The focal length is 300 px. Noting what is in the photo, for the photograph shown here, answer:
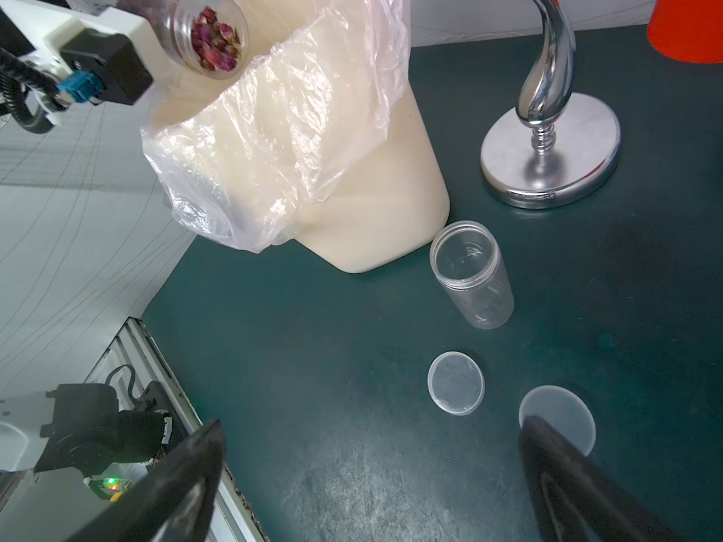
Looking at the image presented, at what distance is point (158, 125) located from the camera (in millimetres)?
247

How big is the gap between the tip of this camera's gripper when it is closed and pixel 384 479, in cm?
26.0

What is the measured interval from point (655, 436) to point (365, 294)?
0.300 metres

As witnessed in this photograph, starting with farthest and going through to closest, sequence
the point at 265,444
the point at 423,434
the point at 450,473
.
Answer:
the point at 265,444 > the point at 423,434 > the point at 450,473

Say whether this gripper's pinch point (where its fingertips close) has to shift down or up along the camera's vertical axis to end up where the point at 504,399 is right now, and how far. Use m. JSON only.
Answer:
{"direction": "down", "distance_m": 0.065}

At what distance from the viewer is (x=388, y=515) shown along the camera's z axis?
0.970 ft

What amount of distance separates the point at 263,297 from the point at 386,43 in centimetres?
40.4

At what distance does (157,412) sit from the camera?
0.471 m

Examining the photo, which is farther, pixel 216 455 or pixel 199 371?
pixel 199 371

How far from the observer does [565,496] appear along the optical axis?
78mm

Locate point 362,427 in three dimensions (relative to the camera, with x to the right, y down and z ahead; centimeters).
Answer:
(0.3, 16.2, 34.2)

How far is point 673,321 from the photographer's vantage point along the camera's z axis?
249 millimetres

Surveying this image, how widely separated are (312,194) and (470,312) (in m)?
0.181

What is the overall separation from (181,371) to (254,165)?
44.7 centimetres

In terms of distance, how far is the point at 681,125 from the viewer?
306 mm

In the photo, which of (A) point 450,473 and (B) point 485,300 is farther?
(A) point 450,473

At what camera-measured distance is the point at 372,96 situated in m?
0.199

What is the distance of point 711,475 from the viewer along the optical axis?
0.208 m

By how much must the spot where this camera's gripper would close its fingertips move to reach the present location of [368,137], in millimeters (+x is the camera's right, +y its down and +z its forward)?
(2, -137, 118)

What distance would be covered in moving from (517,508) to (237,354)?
40.1cm

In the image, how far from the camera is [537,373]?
282 mm

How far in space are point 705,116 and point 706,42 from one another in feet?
0.552

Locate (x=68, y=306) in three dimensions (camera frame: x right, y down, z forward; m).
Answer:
(-0.559, 0.062, 0.598)

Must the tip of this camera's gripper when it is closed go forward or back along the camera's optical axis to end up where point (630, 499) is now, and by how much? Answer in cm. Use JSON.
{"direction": "back", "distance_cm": 3.0}

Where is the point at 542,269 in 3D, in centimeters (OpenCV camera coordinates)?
(19.2, -0.2, 31.6)

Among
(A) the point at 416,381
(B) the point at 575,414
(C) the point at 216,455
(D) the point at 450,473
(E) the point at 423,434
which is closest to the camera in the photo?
(C) the point at 216,455

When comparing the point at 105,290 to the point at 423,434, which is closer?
the point at 423,434
